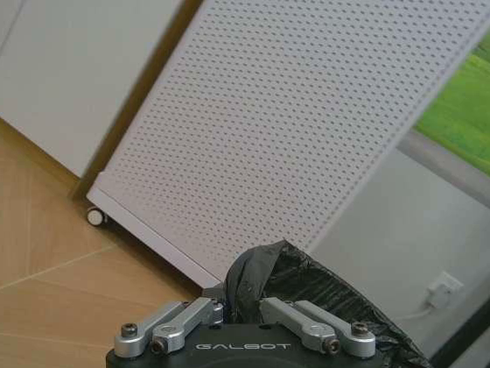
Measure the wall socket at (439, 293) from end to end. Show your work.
Real span: about 12.5 cm
Edge pixels: (431, 304), (453, 277)
Span in the image = sqrt((453 - 431)^2 + (304 - 277)^2) = 35 px
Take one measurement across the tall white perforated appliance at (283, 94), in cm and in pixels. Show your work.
Real span: about 54.1 cm
Edge pixels: (192, 22), (375, 167)
Span in the image = sqrt((375 - 192)^2 + (167 - 22)^2) = 233 px
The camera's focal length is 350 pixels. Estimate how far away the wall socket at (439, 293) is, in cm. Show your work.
Depth = focal length * real span / span in the image = 350 * 12.5 / 35 = 125.0 cm
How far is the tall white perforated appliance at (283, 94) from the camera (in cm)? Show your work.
Depth = focal length * real span / span in the image = 350 * 54.1 / 233 = 81.3 cm
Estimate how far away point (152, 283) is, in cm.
87.0
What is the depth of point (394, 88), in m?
0.730
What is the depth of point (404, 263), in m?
1.251
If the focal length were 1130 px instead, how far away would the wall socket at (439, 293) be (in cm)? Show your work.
Depth = focal length * real span / span in the image = 1130 * 12.5 / 35 = 403.6 cm
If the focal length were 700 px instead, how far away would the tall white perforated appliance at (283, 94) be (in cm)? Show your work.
Depth = focal length * real span / span in the image = 700 * 54.1 / 233 = 162.5 cm
